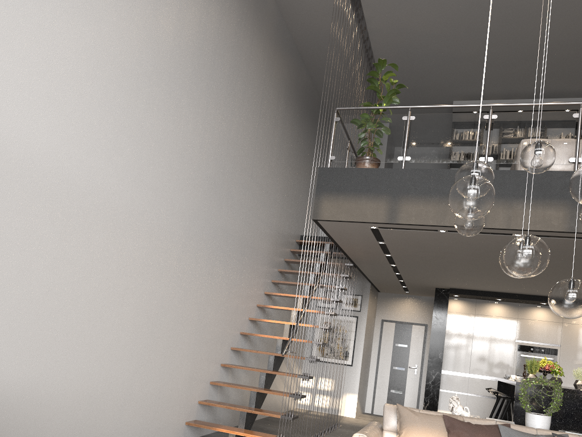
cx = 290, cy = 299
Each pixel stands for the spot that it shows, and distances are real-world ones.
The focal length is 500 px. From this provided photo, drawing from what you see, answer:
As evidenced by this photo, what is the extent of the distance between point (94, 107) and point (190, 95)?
4.94 ft

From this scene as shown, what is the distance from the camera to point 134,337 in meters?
4.59

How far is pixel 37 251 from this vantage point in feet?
11.2

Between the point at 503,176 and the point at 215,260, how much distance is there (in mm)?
3282

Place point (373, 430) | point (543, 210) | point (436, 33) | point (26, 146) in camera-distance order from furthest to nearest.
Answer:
1. point (436, 33)
2. point (543, 210)
3. point (373, 430)
4. point (26, 146)

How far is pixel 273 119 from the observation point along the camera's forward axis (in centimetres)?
732

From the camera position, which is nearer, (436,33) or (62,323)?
(62,323)

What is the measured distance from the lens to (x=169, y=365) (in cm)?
522

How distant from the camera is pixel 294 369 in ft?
31.3

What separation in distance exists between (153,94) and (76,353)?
240cm

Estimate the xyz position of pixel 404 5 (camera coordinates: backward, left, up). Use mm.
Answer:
(-6716, -1531, 3959)

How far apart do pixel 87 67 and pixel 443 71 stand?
6.26 meters

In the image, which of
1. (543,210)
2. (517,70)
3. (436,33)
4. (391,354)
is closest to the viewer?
(543,210)

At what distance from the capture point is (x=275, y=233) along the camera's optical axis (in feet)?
25.8

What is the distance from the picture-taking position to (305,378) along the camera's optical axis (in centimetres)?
605

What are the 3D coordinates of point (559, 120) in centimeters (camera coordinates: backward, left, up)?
(-496, -268, 179)

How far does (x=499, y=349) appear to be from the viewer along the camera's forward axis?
30.1ft

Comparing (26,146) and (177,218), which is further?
(177,218)

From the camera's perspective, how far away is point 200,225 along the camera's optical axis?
5.56 metres

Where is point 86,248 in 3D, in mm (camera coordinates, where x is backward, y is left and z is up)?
(-3876, 1596, 399)

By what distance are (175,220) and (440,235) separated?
2.87 m

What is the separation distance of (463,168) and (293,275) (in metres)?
6.16

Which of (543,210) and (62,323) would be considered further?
(543,210)
